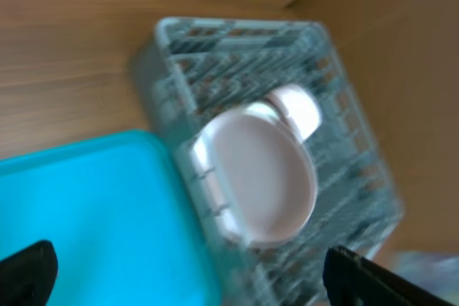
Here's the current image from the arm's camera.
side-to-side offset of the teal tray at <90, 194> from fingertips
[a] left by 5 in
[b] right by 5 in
a
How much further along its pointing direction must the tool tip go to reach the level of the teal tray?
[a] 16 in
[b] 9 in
b
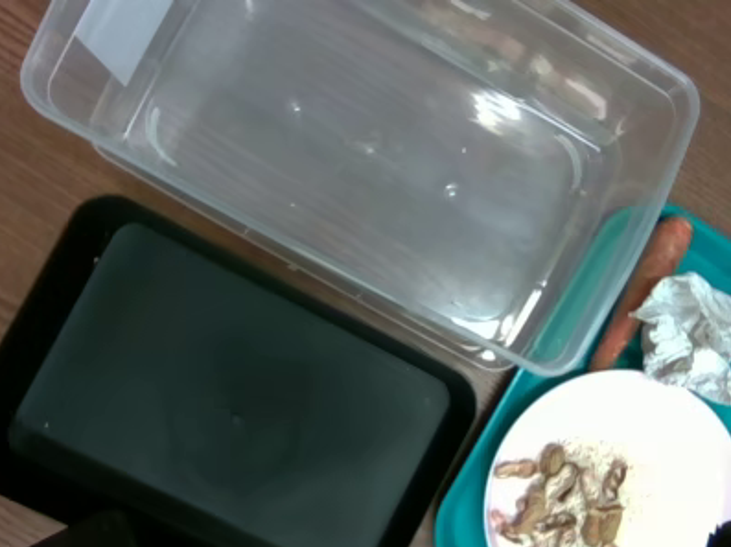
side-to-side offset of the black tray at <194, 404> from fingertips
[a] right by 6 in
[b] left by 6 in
b
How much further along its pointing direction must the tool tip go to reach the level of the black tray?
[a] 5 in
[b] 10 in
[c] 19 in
b
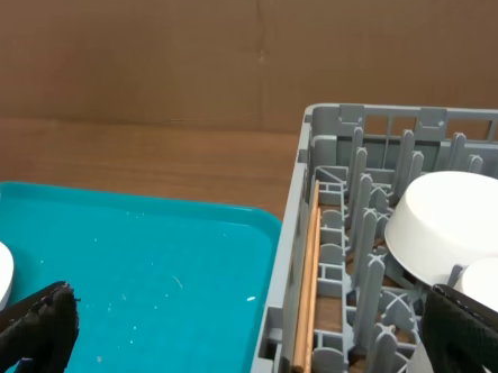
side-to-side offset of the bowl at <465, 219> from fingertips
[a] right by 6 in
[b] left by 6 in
a
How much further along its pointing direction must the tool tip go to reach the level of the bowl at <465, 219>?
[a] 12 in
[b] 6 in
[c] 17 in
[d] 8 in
b
